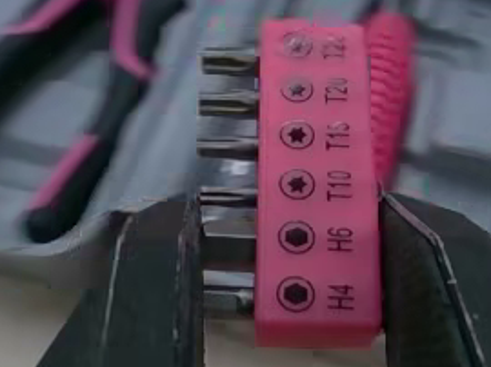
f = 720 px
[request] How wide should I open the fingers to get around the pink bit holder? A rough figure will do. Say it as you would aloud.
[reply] sixteen millimetres
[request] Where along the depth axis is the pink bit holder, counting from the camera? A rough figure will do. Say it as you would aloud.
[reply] ninety-three millimetres
